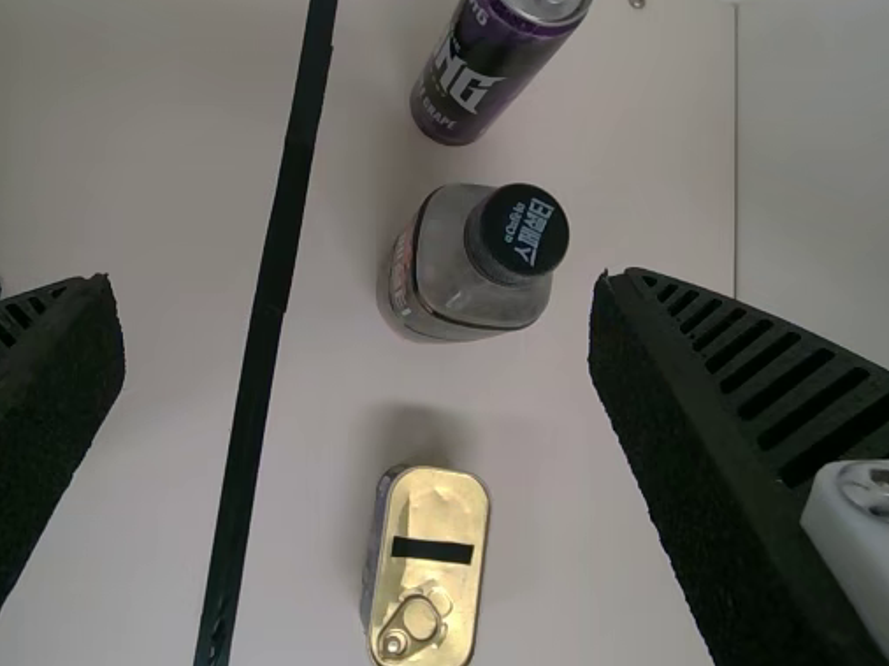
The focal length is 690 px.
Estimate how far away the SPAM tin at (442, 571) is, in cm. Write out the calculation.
Real size: about 5.8 cm
Edge pixels: (372, 564), (482, 575)
Size in pixels = sqrt((482 - 372)^2 + (575 - 564)^2) = 111 px
Depth = focal length * real size / size in pixels = 690 * 5.8 / 111 = 36.1 cm
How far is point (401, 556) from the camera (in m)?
0.35
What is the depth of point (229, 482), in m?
0.38
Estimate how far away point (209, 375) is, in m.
0.39
